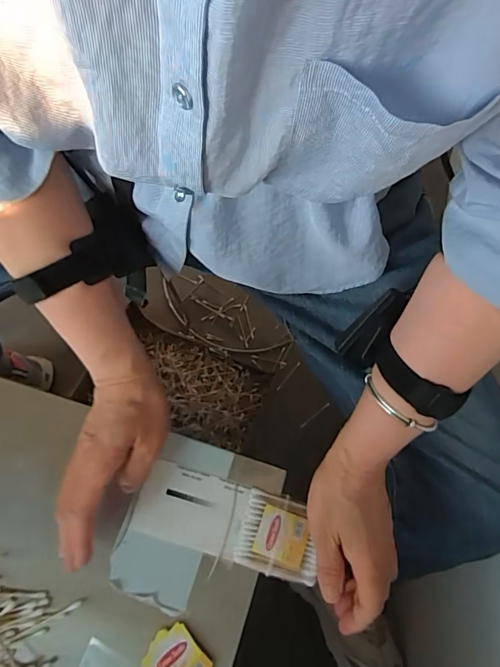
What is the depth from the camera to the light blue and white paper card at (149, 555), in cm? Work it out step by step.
Opposite edges: (195, 440), (141, 602)
True span across the line of sight: about 15.2 cm
Span in pixels = sqrt((195 - 141)^2 + (602 - 440)^2) = 171 px
Focal length: about 470 px
Distance = focal length * true span / span in pixels = 470 * 15.2 / 171 = 41.8 cm
